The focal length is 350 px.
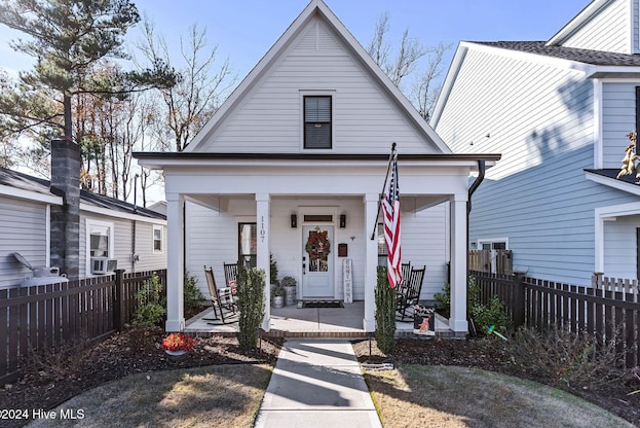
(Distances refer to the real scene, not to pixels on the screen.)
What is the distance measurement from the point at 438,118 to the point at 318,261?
35.2ft

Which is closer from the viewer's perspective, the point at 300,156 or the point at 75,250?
the point at 300,156

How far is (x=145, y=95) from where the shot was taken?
20.7 m

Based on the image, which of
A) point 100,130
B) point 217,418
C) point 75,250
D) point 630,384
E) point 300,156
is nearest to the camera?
point 217,418

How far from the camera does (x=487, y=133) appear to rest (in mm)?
11738

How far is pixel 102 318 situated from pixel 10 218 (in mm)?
3076

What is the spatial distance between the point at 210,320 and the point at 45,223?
14.4ft

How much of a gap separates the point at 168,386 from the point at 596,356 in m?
5.49

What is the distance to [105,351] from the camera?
5.52m

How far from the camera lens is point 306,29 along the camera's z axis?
8.35 metres

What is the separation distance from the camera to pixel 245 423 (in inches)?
136

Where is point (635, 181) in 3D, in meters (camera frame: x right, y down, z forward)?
(5.65, -0.58, 6.33)

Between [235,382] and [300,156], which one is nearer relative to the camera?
[235,382]

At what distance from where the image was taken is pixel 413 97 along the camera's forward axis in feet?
69.0

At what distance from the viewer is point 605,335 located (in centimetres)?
457

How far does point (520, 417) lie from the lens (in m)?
3.60

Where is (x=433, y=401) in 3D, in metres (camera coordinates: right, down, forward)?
(1.26, 2.09, 3.94)

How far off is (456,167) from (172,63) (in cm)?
1751

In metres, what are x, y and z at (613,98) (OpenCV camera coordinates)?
(6.00, -2.36, 7.21)

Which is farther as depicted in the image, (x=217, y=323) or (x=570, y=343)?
(x=217, y=323)

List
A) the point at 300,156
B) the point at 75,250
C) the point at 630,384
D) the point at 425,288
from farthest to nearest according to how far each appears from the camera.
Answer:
the point at 425,288
the point at 75,250
the point at 300,156
the point at 630,384

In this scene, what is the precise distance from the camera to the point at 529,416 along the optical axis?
3.62 meters

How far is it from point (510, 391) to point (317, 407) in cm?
230
